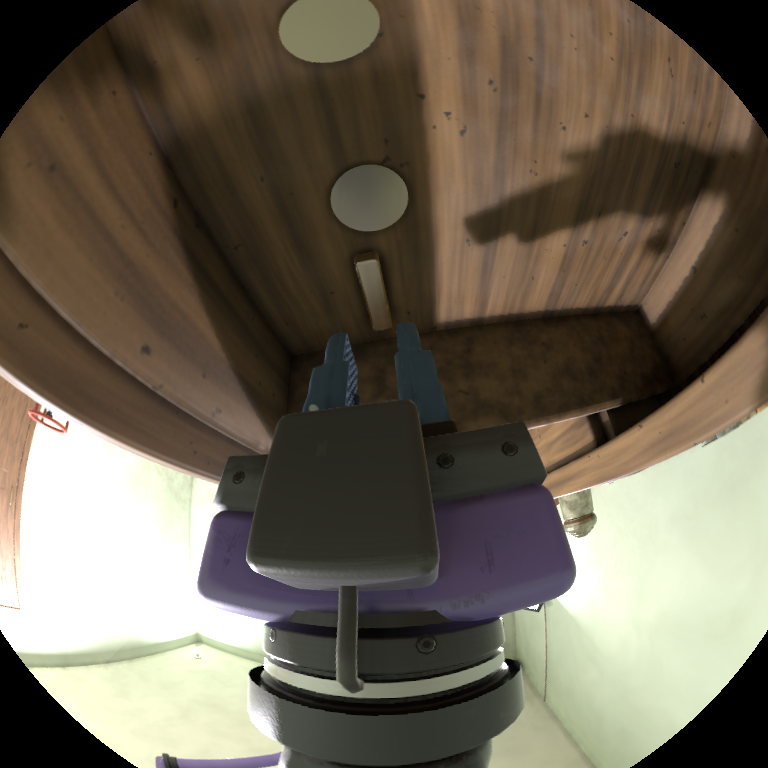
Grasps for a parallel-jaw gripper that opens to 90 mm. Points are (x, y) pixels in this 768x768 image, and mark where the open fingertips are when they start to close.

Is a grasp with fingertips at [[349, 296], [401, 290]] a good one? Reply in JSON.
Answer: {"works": true}

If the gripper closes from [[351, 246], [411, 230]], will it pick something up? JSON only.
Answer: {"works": false, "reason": "slips"}

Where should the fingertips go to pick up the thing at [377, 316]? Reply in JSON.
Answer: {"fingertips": [[351, 294], [398, 286]]}

